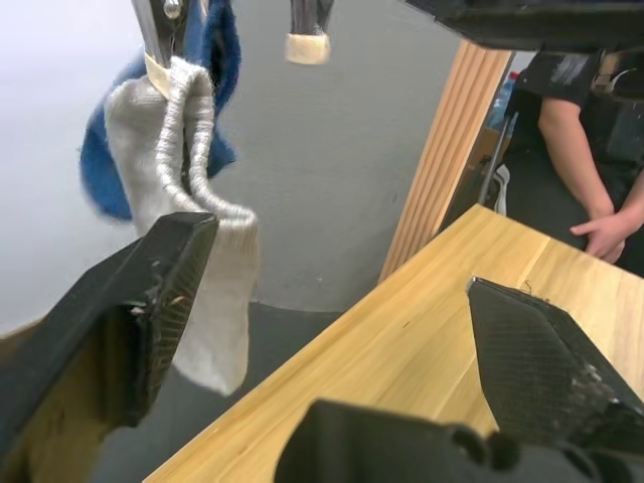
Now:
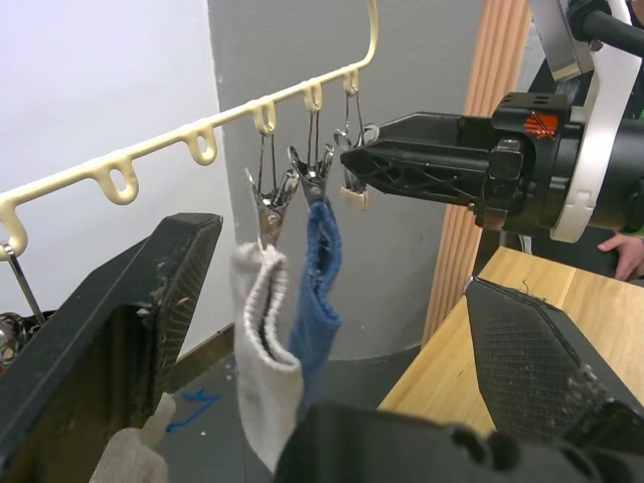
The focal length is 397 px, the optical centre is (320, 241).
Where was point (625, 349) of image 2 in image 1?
[588, 323]
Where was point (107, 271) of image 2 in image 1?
on the gripper
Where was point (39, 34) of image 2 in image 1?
out of view
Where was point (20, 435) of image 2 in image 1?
on the gripper
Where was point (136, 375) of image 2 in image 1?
on the gripper
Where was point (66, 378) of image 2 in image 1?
on the gripper
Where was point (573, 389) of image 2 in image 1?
on the gripper
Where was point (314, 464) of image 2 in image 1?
on the gripper
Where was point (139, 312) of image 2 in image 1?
on the gripper
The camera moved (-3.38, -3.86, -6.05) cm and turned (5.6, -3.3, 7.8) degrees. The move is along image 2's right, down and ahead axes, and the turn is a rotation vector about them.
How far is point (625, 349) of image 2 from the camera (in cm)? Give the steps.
Match in image 1: (588, 323)
Lens distortion: too large to triangulate
Depth by eye: about 43.3 cm
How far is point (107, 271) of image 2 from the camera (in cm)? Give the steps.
Match in image 1: it moves with the camera, so can't triangulate
Depth by eye: about 6.9 cm
